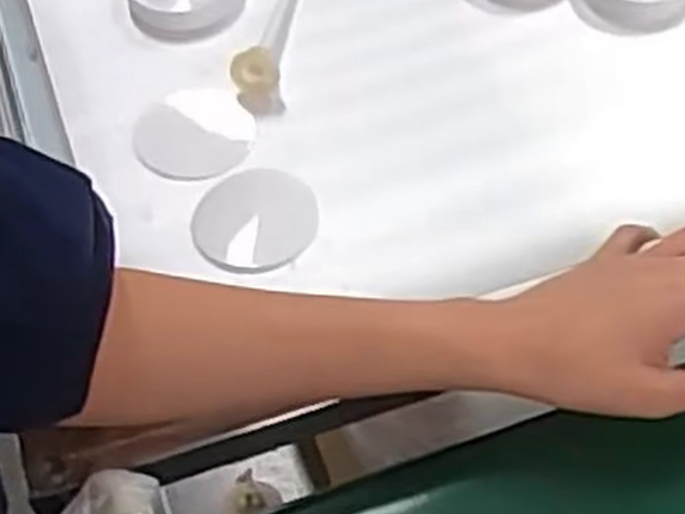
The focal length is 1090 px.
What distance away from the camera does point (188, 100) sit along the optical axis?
2.275 feet

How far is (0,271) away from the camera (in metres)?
0.34

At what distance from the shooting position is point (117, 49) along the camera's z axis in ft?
2.40

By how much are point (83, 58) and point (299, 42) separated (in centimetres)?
14.4

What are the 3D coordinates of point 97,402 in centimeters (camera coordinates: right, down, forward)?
(-11.2, 6.7, 49.9)

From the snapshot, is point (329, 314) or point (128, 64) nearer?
point (329, 314)

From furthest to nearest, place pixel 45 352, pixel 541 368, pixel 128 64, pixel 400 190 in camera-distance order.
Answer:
1. pixel 128 64
2. pixel 400 190
3. pixel 541 368
4. pixel 45 352

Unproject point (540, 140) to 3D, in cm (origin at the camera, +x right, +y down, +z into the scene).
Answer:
(11.6, -6.8, 64.4)

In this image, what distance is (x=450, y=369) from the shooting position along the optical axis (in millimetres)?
489

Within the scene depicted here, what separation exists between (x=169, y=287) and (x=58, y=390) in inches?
3.47

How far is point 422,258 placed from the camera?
1.974ft

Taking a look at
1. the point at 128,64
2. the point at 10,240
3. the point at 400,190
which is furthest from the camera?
the point at 128,64

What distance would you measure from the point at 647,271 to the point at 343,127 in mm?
231

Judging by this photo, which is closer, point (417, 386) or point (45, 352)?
point (45, 352)

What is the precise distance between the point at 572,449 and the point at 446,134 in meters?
0.22

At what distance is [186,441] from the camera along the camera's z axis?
19.98 inches

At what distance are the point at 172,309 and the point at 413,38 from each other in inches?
11.67

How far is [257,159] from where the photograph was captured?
25.69 inches

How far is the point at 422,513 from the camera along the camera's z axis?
0.49 meters

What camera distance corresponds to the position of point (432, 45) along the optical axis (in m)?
0.71

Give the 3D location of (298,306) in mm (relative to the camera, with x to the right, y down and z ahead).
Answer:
(-20, 23, 502)

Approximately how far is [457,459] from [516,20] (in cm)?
32.7
